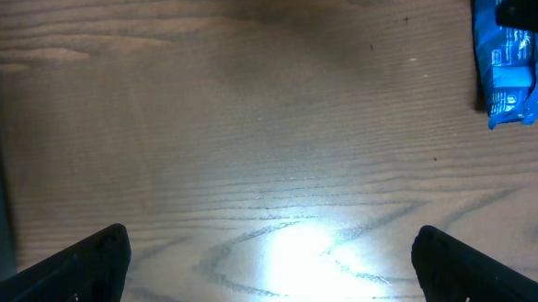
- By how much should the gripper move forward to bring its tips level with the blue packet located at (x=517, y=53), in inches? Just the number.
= 6.7
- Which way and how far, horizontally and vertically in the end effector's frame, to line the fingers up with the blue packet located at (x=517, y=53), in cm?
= right: 19.8, up: 2.9
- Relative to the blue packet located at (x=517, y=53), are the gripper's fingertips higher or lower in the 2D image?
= lower
